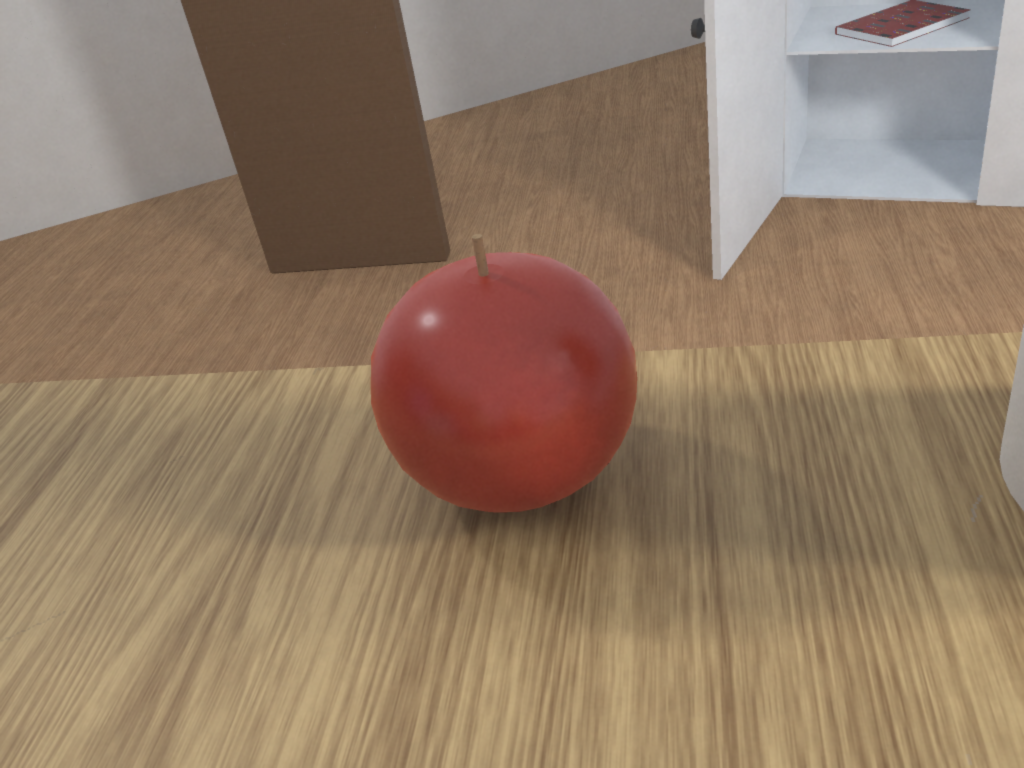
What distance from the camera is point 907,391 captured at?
10.72 inches

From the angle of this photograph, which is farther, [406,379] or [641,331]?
[641,331]

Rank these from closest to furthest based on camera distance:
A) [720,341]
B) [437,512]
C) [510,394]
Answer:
[510,394]
[437,512]
[720,341]

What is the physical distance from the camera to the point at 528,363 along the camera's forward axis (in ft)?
0.710

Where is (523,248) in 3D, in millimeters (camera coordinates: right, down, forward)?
(21, -244, 1724)

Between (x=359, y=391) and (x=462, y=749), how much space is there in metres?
0.142

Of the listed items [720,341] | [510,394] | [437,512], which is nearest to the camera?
[510,394]

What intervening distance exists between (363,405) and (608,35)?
2.335 m

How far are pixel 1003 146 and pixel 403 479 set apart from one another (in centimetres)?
155.7

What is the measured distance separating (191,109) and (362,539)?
6.945ft

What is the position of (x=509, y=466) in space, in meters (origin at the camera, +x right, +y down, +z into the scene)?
(-0.001, 0.019, 0.222)

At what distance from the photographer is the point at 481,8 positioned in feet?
7.499

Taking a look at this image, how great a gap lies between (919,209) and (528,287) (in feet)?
5.193

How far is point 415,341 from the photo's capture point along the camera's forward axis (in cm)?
22.4

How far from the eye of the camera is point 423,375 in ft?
0.724

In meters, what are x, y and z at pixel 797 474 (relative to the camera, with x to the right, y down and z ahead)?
(0.075, 0.024, 0.251)

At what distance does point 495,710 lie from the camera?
0.205 metres

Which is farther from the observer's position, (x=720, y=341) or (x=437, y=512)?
(x=720, y=341)

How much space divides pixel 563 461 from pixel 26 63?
214.3cm

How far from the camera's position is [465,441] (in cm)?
21.9

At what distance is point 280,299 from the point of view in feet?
5.581

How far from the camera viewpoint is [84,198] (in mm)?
2154
